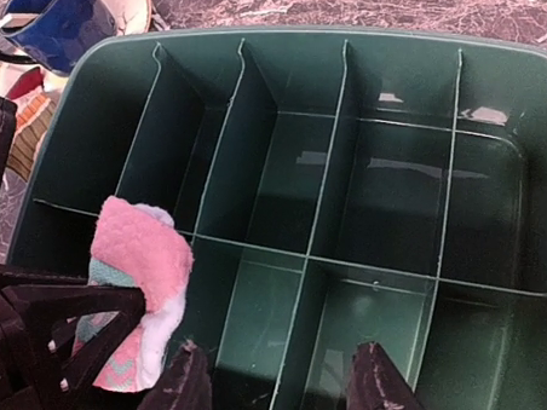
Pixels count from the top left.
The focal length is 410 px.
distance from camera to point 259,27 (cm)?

Looks like 21.4 cm.

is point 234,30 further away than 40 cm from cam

no

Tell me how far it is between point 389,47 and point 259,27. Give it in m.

approx 0.071 m

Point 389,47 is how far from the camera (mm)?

Around 200 mm.

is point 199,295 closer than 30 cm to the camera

yes

